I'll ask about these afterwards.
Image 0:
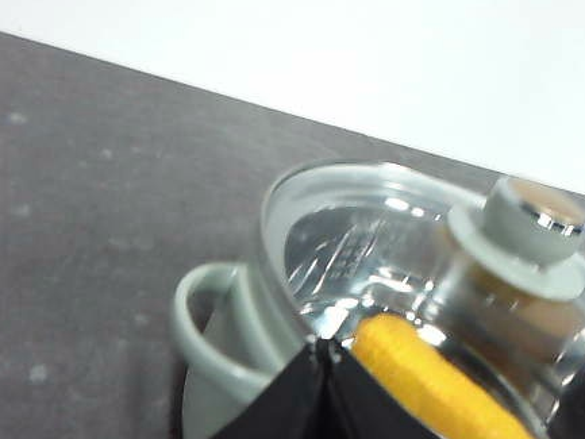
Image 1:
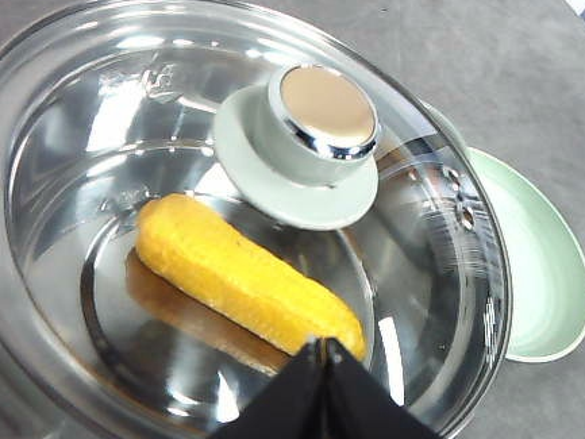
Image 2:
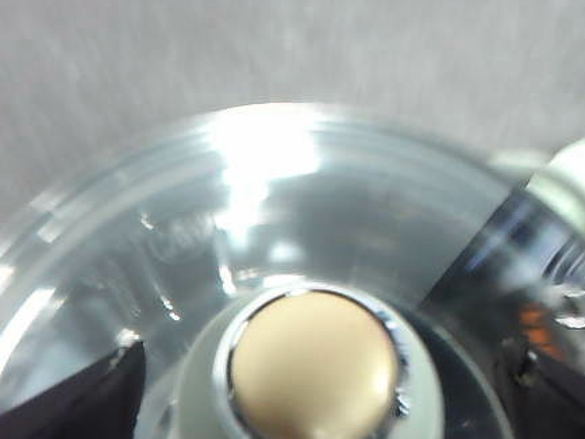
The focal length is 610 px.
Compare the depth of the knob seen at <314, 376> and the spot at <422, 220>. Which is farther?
the spot at <422, 220>
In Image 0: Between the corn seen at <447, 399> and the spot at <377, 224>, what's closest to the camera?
The corn seen at <447, 399>, by the look of it.
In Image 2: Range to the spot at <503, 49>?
About 47.8 cm from the camera.
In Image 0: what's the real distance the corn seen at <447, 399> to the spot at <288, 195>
Somewhere around 13.5 cm.
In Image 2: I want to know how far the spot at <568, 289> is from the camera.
22.1 cm or so.
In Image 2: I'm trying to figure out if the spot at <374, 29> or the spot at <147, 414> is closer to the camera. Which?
It's the spot at <147, 414>.
